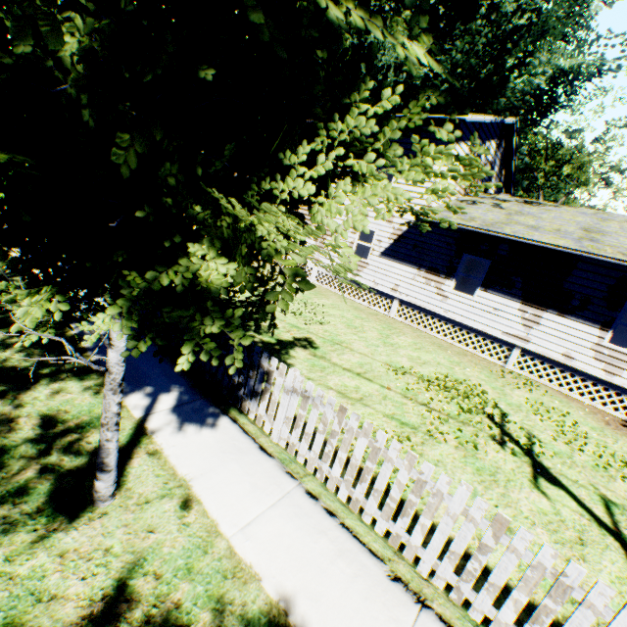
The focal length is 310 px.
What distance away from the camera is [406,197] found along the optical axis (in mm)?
1236

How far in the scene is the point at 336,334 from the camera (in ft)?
34.2

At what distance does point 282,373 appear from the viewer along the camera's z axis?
4699 mm

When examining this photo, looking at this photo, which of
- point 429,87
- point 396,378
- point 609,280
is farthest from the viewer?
point 609,280

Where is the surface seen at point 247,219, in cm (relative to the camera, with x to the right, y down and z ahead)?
(-32, -45, 150)

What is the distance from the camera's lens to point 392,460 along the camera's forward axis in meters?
3.67

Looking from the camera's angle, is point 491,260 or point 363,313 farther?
point 363,313

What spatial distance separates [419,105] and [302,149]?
2.71ft

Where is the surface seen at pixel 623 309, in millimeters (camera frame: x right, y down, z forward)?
(9566, -136, 9672)

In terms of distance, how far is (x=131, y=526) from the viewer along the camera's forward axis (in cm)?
316

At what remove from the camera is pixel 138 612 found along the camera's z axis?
256cm

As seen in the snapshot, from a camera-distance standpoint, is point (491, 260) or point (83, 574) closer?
point (83, 574)

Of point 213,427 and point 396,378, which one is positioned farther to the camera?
point 396,378

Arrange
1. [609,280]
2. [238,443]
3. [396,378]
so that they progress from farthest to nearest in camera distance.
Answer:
[609,280] > [396,378] > [238,443]

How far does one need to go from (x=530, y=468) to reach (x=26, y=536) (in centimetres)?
764

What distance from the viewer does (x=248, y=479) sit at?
406 cm

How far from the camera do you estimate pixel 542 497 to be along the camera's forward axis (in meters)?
5.41

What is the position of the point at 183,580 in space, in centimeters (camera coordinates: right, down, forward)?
(-118, 243, 285)

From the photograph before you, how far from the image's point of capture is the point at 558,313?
35.0 ft

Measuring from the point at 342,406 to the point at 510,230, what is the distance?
996 cm

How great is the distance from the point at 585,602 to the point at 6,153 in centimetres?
510

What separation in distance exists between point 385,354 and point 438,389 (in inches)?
79.9

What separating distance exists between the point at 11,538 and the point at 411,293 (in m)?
13.4
